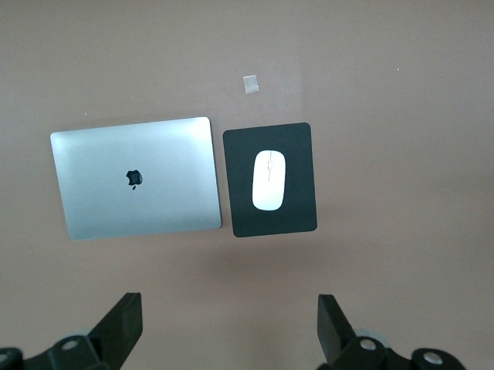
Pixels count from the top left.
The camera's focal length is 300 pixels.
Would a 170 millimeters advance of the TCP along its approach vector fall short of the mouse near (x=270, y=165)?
Yes
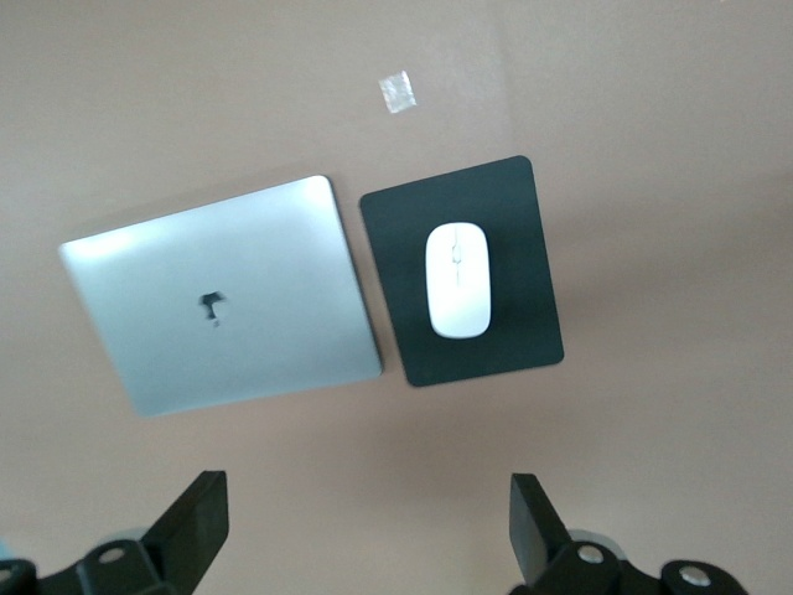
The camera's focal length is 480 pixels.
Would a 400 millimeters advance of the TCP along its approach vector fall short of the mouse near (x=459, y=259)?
No
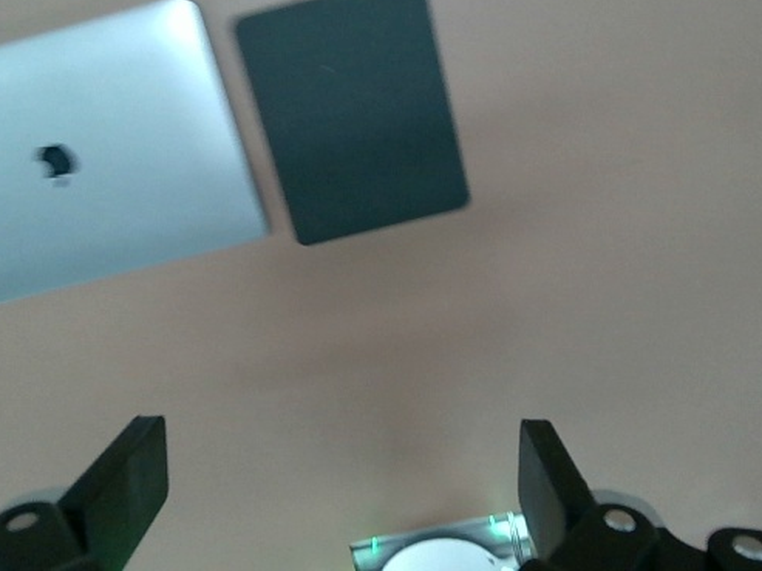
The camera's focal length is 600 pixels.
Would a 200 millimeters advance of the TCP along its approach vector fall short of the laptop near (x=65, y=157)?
Yes
